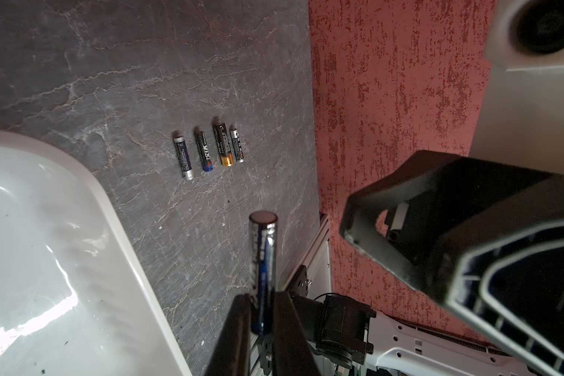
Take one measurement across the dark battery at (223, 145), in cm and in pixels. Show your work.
Real size ≈ 4.9 cm
Edge pixels: (219, 124), (228, 166)
Apparent size = √((228 - 219)² + (166 - 124)²) = 43 px
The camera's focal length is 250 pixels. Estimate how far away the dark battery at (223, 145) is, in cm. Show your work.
Distance = focal length · real size / apparent size = 250 · 4.9 / 43 = 28.5 cm
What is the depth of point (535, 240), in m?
0.07
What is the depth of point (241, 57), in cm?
34.6
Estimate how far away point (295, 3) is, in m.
0.50
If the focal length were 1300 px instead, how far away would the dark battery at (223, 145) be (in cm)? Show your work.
Distance = focal length · real size / apparent size = 1300 · 4.9 / 43 = 148.1 cm
